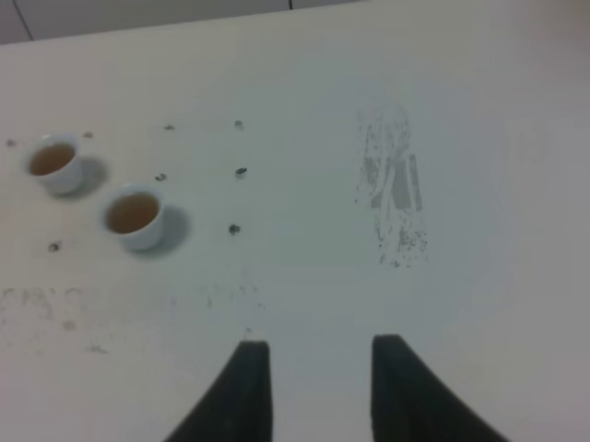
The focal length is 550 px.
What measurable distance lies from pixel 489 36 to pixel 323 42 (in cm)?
18.1

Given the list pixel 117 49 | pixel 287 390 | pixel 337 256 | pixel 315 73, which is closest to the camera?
pixel 287 390

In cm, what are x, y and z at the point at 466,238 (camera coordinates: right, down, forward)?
(13.6, 1.2, 44.1)

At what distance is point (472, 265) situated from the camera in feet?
1.393

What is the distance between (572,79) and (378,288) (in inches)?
12.01

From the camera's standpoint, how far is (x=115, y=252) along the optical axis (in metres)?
0.478

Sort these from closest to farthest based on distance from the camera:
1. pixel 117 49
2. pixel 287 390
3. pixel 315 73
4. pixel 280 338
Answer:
1. pixel 287 390
2. pixel 280 338
3. pixel 315 73
4. pixel 117 49

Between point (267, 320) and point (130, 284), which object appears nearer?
point (267, 320)

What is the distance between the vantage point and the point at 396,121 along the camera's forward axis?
21.16 inches

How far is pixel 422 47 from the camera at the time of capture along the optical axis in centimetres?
60.7

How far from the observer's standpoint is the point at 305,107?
56.8cm

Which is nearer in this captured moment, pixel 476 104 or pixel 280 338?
pixel 280 338

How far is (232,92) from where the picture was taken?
600 mm

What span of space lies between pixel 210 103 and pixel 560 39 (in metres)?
0.373

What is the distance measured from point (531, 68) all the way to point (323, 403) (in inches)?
15.77

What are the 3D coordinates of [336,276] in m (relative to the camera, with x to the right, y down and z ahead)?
(0.034, 0.041, 0.433)

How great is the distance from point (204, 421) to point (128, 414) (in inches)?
13.05

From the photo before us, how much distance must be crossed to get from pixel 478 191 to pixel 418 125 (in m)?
0.096

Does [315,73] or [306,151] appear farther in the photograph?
[315,73]

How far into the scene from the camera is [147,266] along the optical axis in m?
0.464

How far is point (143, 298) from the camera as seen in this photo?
17.48 inches

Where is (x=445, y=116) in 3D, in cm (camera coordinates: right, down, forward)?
(14.5, -10.3, 53.3)

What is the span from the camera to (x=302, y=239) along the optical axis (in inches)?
18.15
